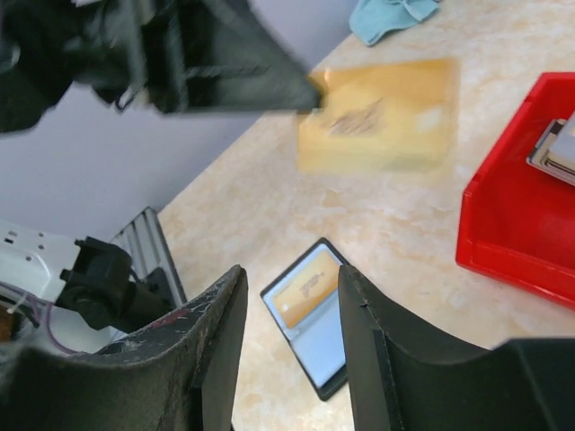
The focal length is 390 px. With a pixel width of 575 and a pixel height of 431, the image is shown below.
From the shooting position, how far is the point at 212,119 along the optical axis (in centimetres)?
78.1

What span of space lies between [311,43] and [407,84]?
67.0cm

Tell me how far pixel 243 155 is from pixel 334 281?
1.217ft

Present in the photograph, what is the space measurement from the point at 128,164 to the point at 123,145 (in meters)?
0.038

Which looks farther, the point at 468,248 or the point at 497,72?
the point at 497,72

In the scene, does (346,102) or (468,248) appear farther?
(468,248)

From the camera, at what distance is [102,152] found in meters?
0.727

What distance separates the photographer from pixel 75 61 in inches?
10.78

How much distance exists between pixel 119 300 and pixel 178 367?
0.462 metres

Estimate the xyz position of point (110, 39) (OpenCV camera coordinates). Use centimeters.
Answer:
(-11.1, -11.0, 24.8)

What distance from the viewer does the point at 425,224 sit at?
0.402m

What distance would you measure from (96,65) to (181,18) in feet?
0.299

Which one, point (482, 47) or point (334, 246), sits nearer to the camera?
point (334, 246)

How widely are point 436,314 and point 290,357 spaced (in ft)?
0.507

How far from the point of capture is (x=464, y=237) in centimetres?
31.3

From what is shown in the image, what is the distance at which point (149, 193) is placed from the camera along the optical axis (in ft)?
2.623

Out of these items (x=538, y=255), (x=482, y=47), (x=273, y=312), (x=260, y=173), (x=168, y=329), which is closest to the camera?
(x=168, y=329)

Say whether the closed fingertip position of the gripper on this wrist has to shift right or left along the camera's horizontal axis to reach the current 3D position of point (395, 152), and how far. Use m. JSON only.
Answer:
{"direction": "right", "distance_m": 0.051}

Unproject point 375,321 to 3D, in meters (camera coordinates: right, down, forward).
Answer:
(0.020, 0.025, 0.089)

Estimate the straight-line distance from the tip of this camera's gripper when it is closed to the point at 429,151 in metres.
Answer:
0.090

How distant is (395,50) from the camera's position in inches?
25.10

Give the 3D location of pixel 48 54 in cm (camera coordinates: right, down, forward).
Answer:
(-16.2, -11.0, 27.0)

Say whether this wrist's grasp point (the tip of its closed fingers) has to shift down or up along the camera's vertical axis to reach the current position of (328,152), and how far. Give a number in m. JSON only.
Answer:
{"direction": "up", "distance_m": 0.055}

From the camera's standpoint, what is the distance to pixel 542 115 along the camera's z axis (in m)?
0.334

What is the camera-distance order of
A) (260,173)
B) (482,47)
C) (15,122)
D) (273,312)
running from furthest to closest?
(260,173) → (482,47) → (273,312) → (15,122)

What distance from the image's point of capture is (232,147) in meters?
0.757

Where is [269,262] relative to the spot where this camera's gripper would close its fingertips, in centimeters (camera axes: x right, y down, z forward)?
(-2.6, 3.9, 35.4)
